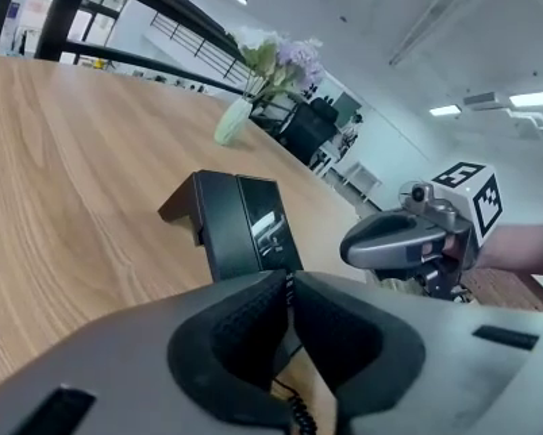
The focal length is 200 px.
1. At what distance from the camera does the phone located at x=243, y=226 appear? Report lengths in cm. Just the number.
19.4
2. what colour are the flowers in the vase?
they're mostly pale purple, with some green and cream.
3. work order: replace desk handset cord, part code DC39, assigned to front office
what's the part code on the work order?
the part code is DC39.
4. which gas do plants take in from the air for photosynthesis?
plants take in carbon dioxide.
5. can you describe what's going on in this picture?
a gripper is reaching over a wooden table toward a dark device with a coiled cord near it. there's a vase of flowers further back, and on the right someone's arm is next to another gripper-like device with a black and white marker cube on it. the background looks like a bright indoor room with ceiling lights.
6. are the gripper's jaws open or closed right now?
the jaws at the bottom look closed, or very nearly so.
